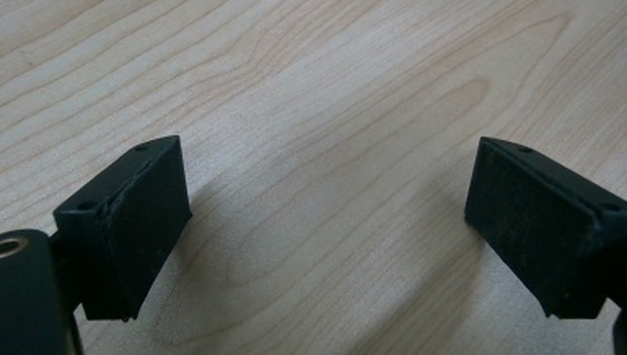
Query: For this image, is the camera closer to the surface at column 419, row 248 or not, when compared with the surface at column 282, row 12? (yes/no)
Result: yes
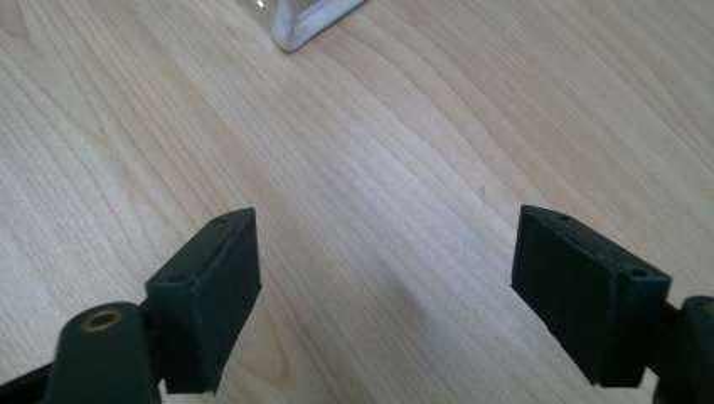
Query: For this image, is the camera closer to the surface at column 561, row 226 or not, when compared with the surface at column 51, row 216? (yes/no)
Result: yes
